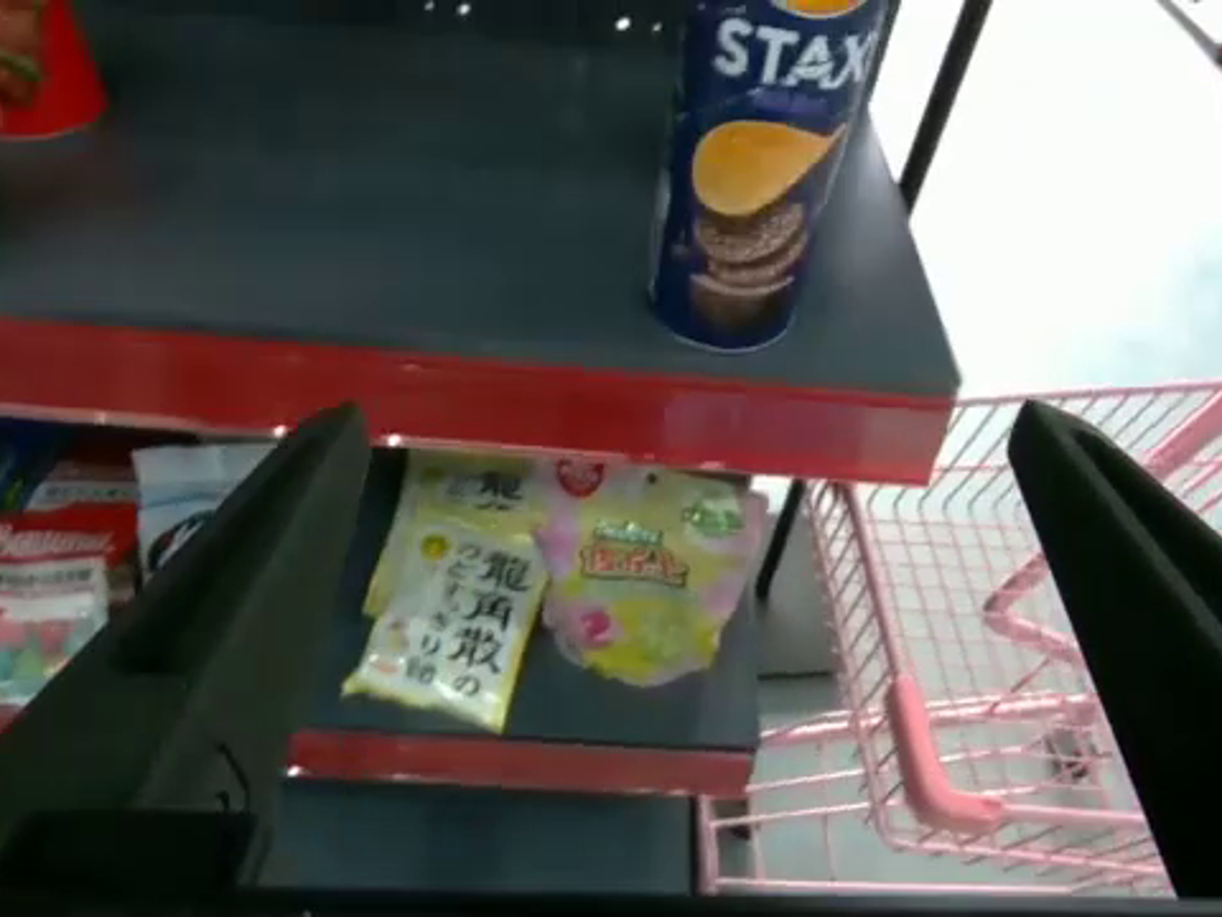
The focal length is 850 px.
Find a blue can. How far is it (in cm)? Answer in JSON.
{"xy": [780, 54], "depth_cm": 25.1}
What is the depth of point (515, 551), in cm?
74.3
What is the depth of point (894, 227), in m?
0.414
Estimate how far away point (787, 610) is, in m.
1.282
